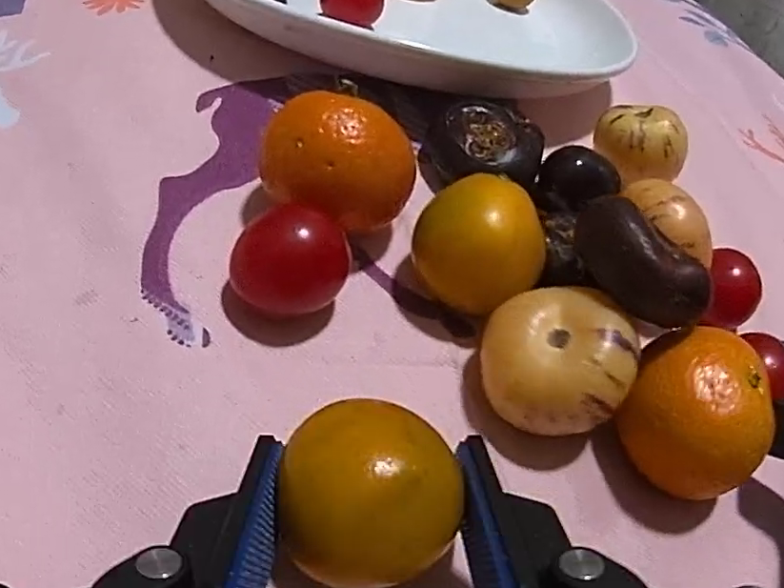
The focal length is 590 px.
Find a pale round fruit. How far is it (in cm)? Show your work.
Location: (558, 354)
Edge pixels: (559, 288), (559, 435)
Apparent size = 435 - 288 = 147 px
Physical size ≈ 3.6 cm
Distance from the camera = focal length * physical size / apparent size = 590 * 3.6 / 147 = 14.4 cm
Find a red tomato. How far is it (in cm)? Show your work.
Location: (289, 264)
Edge pixels: (262, 312), (317, 212)
Apparent size = sqrt((317 - 262)^2 + (312 - 212)^2) = 114 px
Physical size ≈ 2.8 cm
Distance from the camera = focal length * physical size / apparent size = 590 * 2.8 / 114 = 14.5 cm
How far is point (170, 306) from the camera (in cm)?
14.9
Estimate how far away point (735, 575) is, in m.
0.130
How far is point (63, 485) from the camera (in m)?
0.112
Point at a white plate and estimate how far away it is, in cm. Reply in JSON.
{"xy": [452, 62], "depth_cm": 19.7}
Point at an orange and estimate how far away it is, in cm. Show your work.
Location: (331, 152)
Edge pixels: (267, 126), (412, 189)
Apparent size = sqrt((412 - 267)^2 + (189 - 126)^2) = 158 px
Physical size ≈ 4.4 cm
Distance from the camera = focal length * physical size / apparent size = 590 * 4.4 / 158 = 16.4 cm
